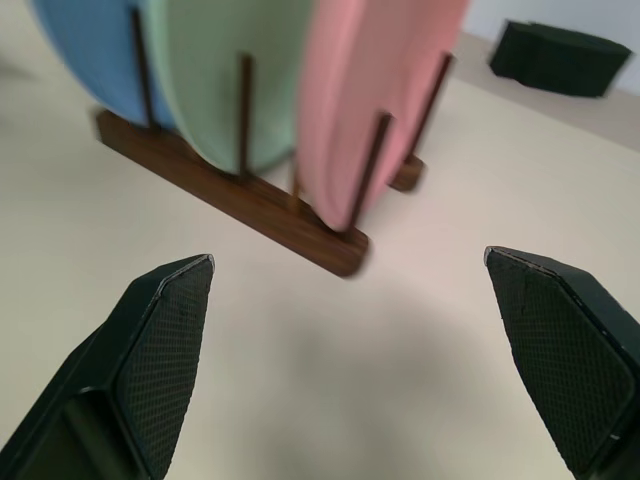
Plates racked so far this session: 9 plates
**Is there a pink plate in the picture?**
Yes, there is.

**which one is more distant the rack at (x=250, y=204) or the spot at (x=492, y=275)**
the rack at (x=250, y=204)

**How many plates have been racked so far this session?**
9 plates

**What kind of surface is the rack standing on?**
A plain, pale, off-white surface

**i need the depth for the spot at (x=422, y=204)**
28.9 cm

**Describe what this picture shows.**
Blue, green and pink plates stand upright in a dark wooden rack, with two dark gripper fingers in the foreground and a dark object in the background.

